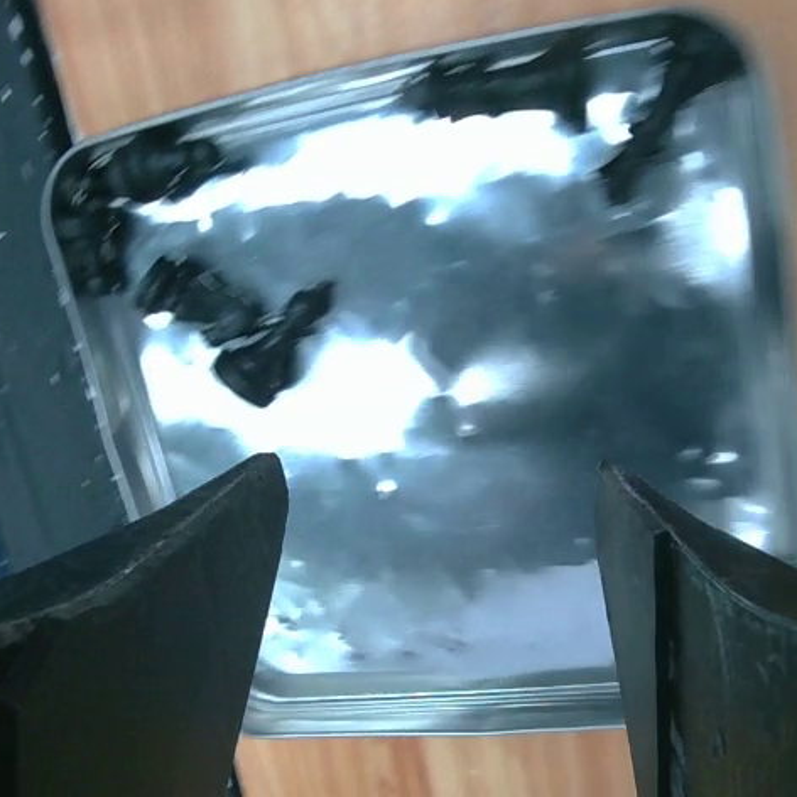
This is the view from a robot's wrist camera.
Measured at the fingertips, my distance to the silver tray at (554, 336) is 59 millimeters.
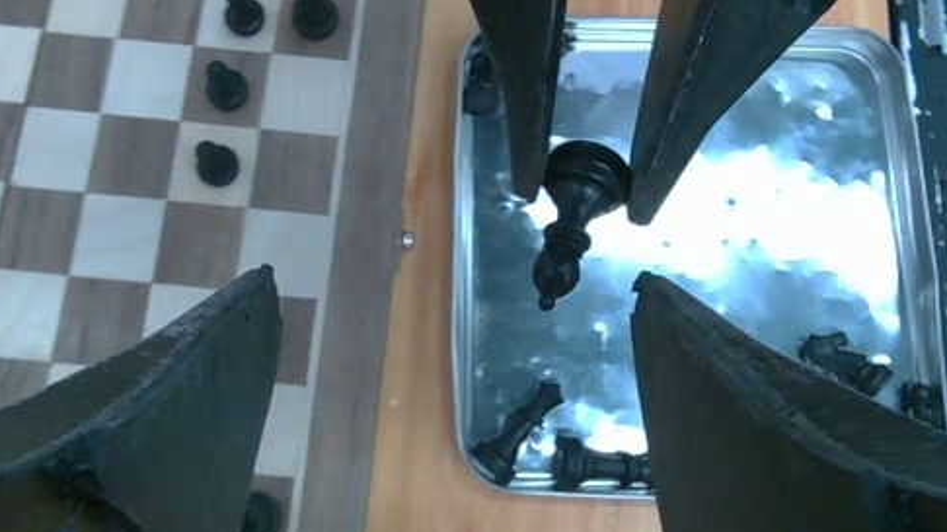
Measured at the fingertips, my distance to the tray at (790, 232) is 232 millimeters.
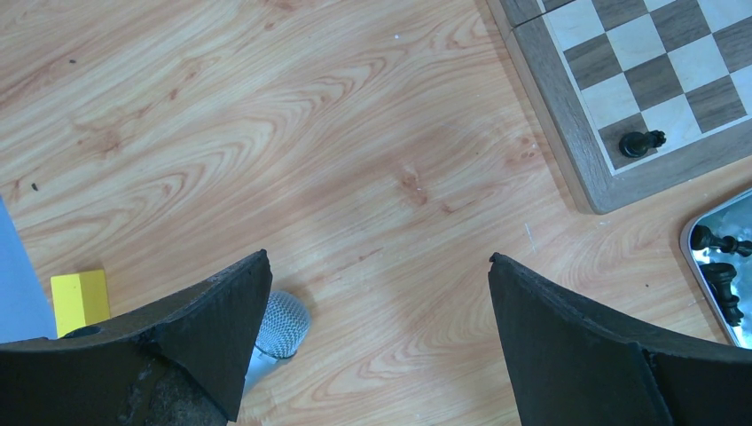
Measured at the fingertips, my distance to the yellow block is 281 millimeters.
